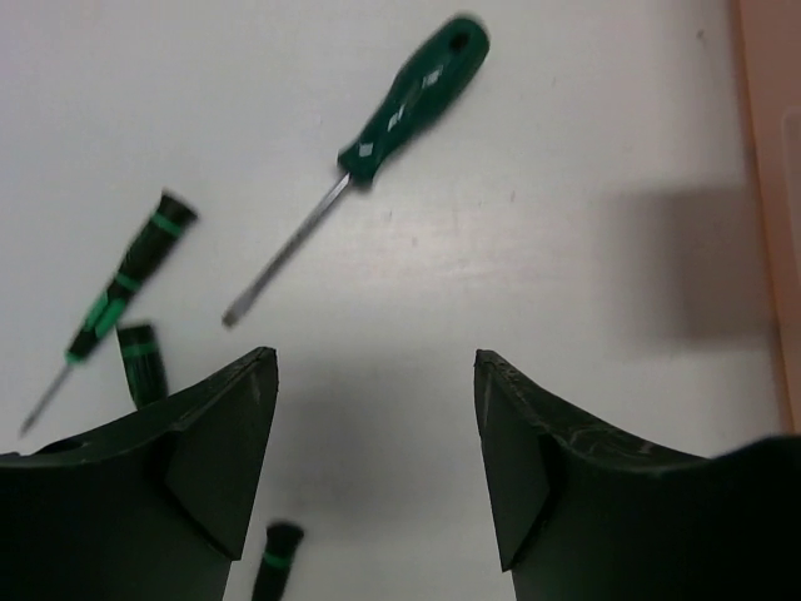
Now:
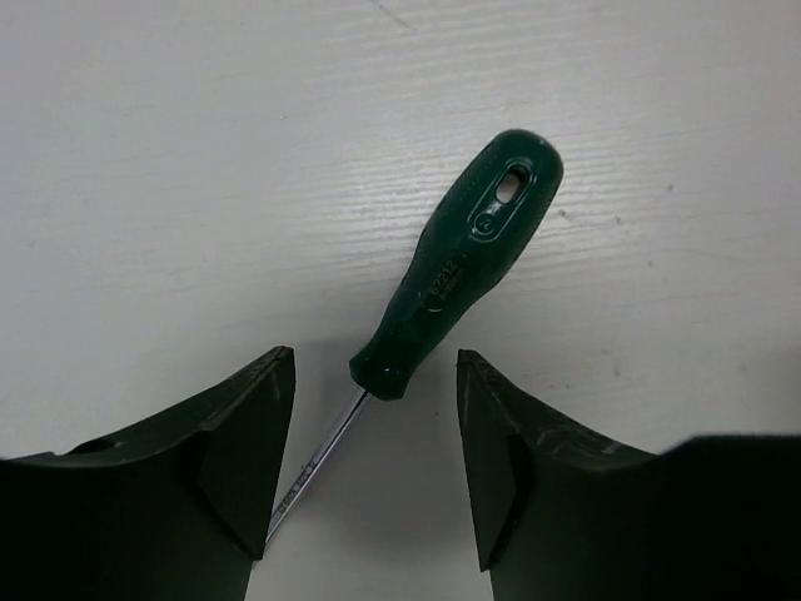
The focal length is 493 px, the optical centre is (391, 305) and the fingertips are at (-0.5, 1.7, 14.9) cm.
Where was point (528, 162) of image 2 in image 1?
[469, 29]
